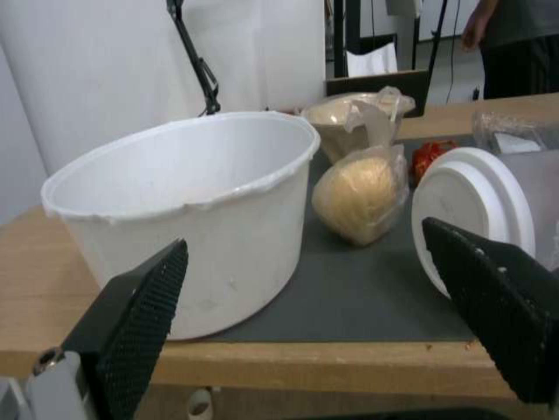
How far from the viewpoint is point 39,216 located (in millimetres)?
456

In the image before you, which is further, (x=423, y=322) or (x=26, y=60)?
(x=26, y=60)

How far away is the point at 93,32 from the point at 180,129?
2.164 feet

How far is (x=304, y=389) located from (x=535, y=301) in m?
0.167

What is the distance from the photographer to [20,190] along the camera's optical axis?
81.2cm

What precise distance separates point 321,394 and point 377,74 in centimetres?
65.2

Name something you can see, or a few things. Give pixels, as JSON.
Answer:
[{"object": "big white bowl", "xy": [186, 199]}]

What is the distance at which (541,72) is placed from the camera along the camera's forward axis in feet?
3.722

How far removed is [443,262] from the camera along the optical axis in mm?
103

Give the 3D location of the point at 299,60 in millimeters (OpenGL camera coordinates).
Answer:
(55, 301, -743)

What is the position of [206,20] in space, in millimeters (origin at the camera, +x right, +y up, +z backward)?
(-190, 382, -743)

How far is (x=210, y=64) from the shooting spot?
2.566 feet

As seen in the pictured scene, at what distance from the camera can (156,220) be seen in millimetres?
160

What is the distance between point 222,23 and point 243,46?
0.223 feet

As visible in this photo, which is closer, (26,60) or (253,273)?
(253,273)

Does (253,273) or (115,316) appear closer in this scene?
(115,316)

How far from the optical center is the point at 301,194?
0.227 meters

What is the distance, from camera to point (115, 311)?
7.7 cm
